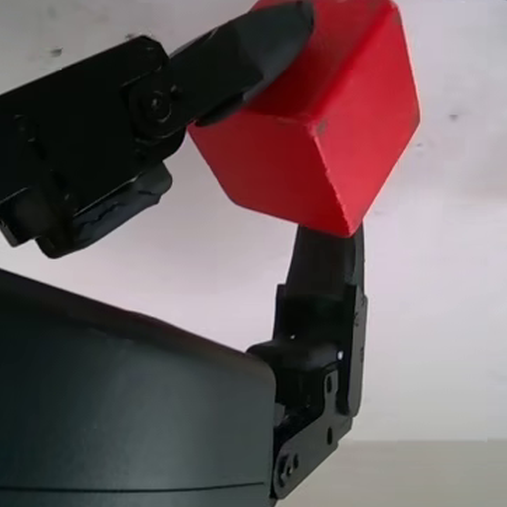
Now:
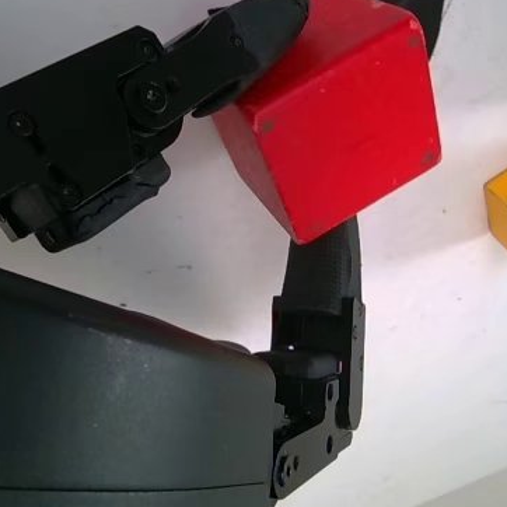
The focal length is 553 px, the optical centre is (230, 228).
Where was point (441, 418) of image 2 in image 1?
[434, 366]
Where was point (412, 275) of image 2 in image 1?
[482, 214]
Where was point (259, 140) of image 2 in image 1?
moved
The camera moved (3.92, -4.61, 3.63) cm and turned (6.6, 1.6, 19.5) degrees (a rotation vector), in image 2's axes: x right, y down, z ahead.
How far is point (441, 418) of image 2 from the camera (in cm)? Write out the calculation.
In image 1: (434, 366)
Lens distortion: small
With the camera's turn undone = (434, 366) rotated by (-6.6, -1.6, -19.5) degrees = (468, 357)
Shift in y = 357 - 418 = -61 px
Pixels from centre = 357 - 228 = 129 px
Depth = (focal length * move down - pixels from centre * move ahead) / shift = (553 * (-4.61) - 129 * 3.63) / (-61) = (-2549.33 - 468.27) / (-61) = -3017.6 / (-61) = 49.5 cm
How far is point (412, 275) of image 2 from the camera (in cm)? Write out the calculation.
In image 1: (482, 214)
Lens distortion: small
With the camera's turn undone = (482, 214) rotated by (-6.6, -1.6, -19.5) degrees = (455, 197)
Shift in y = 197 - 275 = -78 px
Pixels from centre = 197 - 228 = -31 px
Depth = (focal length * move down - pixels from centre * move ahead) / shift = (553 * (-4.61) - (-31) * 3.63) / (-78) = (-2549.33 - (-112.53)) / (-78) = -2436.8 / (-78) = 31.2 cm
